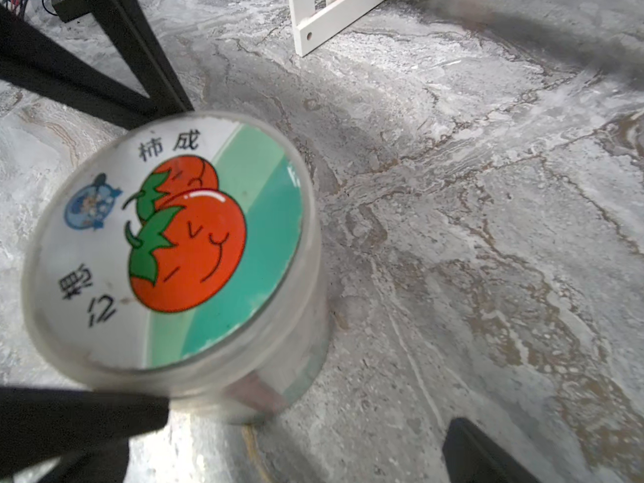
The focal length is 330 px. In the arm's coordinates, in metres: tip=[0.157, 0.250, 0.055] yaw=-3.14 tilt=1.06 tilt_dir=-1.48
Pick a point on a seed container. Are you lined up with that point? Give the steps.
Seed container: at (169, 237)
Spot straight below the gripper: (310, 453)
Gap right in the image ≈ -0.029 m
Gap up in the image ≈ 0.044 m
Image right, in the arm's axes = (cos(yaw), sin(yaw)) = (cos(-3.14), sin(-3.14)) = (-1.000, -0.002)
Image up, in the arm's axes = (-sin(yaw), cos(yaw)) = (0.002, -1.000)
Move = gap right * image right + gap up * image up = -0.029 * (-1.000, -0.002) + 0.044 * (0.002, -1.000) = (0.029, -0.044) m
Goal = tip + move = (0.157, 0.250) + (0.029, -0.044) = (0.186, 0.206) m
Distance to move = sqrt(0.029^2 + (-0.044)^2) = 0.053 m
Lined up (within 0.02 m)? 0.053 >= 0.02, so no
